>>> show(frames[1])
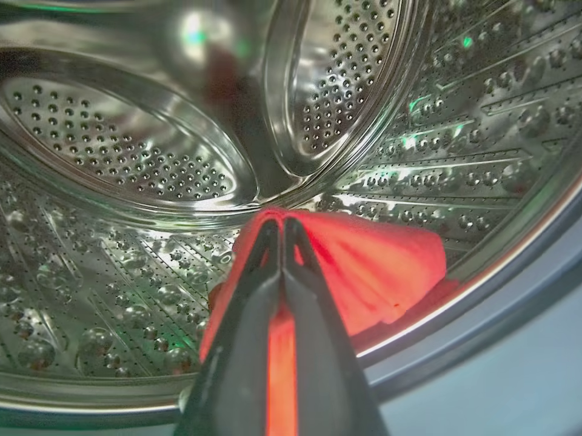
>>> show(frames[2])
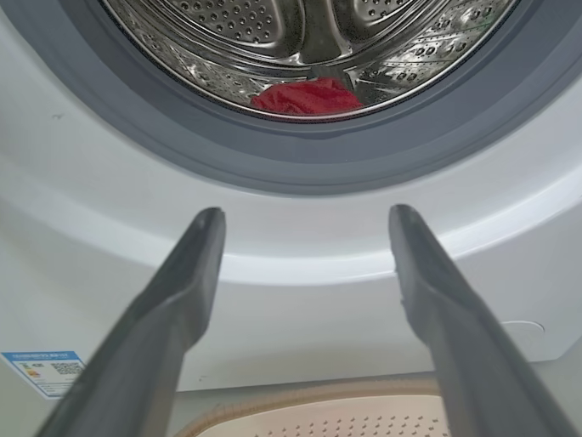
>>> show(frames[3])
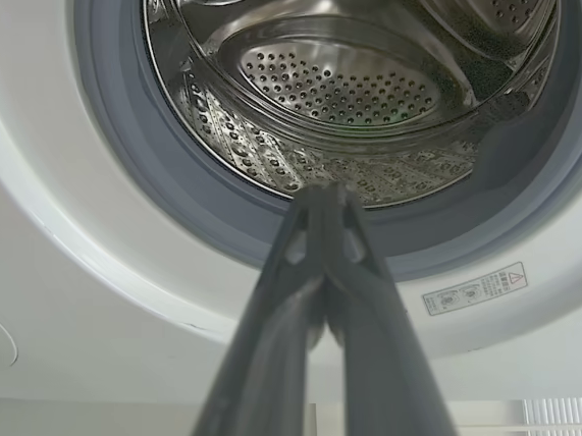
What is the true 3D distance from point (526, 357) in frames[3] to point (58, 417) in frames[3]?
around 63.4 cm

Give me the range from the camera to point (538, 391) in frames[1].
around 15.6 cm

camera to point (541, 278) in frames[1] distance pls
around 17.3 cm

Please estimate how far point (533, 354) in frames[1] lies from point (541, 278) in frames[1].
around 4.3 cm

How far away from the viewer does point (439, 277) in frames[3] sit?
around 39.0 cm

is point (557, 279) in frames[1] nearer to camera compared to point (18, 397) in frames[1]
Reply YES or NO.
NO

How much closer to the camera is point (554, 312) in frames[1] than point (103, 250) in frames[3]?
25.9 cm

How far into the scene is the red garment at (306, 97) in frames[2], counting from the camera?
around 38.1 cm

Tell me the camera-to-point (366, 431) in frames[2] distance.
around 40.2 cm

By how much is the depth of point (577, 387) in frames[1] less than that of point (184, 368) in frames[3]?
33.1 cm

